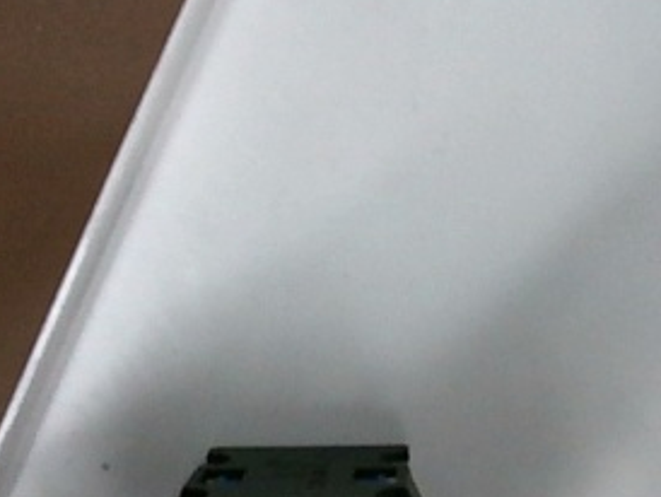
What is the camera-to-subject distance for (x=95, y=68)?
172 mm

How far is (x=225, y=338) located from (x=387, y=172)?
4.2 centimetres

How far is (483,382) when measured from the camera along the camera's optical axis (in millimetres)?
169

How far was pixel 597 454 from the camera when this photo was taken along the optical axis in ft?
0.56

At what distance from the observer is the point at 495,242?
0.16 m

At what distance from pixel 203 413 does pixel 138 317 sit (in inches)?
0.85

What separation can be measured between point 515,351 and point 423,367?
0.02m

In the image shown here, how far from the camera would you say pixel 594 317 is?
165mm

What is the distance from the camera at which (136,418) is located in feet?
0.57

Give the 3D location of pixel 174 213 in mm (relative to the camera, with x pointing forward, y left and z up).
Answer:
(167, 28, 6)

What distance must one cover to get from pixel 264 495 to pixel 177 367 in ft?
0.10

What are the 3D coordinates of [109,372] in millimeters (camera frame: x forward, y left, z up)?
(174, 41, -23)

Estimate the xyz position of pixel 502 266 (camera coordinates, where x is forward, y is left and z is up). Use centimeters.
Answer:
(16.5, -3.1, -0.3)

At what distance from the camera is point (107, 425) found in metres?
0.18

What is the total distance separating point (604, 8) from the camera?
15.6 centimetres

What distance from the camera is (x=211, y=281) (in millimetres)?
169
